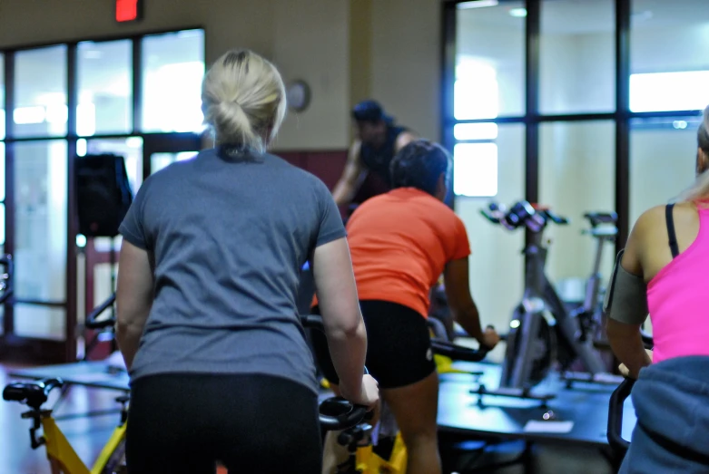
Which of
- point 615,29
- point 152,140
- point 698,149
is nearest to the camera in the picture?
point 698,149

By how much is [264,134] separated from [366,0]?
5324mm

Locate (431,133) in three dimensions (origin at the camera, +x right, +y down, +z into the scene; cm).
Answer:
(57, -76, 656)

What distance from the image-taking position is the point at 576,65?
6953mm

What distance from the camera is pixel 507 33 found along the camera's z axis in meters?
6.68

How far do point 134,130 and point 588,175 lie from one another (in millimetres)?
3799

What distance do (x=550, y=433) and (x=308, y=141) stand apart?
344cm

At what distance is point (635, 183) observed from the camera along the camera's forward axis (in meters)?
6.94

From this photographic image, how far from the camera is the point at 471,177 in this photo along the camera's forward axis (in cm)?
691

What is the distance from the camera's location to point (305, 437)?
4.76 feet

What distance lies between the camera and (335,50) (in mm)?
6648

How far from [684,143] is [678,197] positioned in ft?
19.2

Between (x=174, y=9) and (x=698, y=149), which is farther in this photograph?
(x=174, y=9)

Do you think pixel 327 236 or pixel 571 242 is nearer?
pixel 327 236

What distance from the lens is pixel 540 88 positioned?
643 cm

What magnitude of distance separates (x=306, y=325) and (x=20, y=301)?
21.8 ft

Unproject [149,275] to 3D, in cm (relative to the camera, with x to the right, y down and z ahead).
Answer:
(-37, 7, 162)

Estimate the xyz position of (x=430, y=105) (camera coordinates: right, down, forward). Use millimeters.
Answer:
(563, -971, 6562)

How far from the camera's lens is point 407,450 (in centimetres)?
274

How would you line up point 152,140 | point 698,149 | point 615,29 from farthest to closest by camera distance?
1. point 152,140
2. point 615,29
3. point 698,149

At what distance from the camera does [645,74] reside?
20.9 ft

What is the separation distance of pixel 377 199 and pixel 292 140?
403 cm
